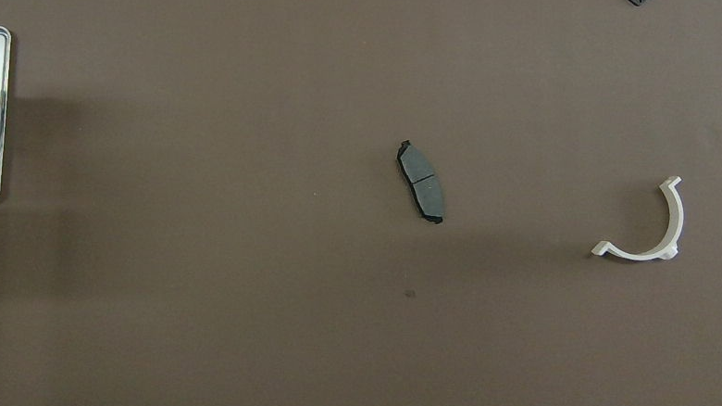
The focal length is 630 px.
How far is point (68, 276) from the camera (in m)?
0.851
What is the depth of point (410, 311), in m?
0.850
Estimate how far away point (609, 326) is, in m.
0.849
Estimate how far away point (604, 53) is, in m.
0.894
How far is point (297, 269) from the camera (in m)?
0.853
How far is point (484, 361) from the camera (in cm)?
84.4
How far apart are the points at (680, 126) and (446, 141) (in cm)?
32.8
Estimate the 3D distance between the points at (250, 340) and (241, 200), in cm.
18.5
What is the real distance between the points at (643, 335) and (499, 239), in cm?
22.8
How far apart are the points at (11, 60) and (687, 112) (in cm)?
94.6
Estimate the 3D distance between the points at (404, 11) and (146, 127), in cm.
39.8
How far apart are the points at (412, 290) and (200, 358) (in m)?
0.295
